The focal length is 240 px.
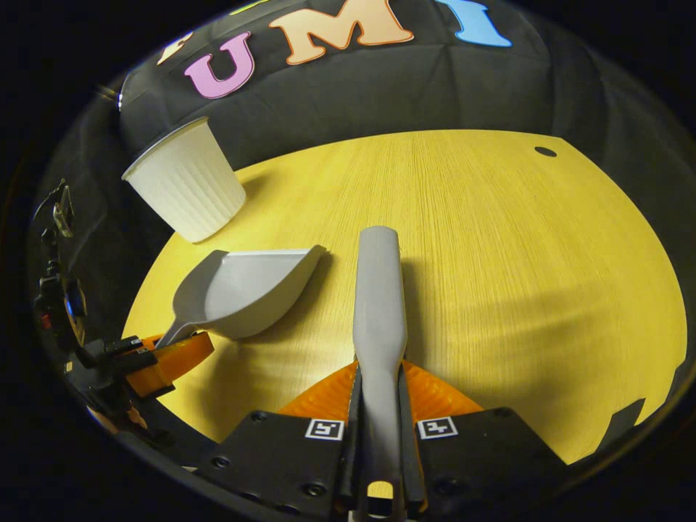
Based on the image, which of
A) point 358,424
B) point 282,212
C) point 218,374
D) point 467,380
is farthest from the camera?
point 282,212

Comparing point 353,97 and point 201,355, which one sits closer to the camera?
point 201,355

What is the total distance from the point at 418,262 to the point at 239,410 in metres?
0.27

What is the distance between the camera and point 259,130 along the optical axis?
61.3cm

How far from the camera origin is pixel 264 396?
7.19 inches

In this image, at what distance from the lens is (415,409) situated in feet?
0.27

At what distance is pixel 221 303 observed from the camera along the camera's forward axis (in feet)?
0.88

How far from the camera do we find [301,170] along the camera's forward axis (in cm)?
49.5

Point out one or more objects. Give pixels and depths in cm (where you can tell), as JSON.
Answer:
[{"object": "dustpan", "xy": [240, 290], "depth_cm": 27.9}, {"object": "bin", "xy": [185, 188]}]

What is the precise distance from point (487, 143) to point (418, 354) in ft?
1.73

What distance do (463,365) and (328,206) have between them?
1.022 feet

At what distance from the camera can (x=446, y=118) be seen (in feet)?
1.73

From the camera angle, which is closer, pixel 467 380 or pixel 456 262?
pixel 467 380

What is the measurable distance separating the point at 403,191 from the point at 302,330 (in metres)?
0.27

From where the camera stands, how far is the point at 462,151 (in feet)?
1.27

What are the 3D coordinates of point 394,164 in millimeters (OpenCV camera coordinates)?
(84, -211, 402)

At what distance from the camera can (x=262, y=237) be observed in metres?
0.36

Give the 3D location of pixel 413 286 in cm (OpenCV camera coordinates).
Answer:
(6.6, 2.9, 22.6)
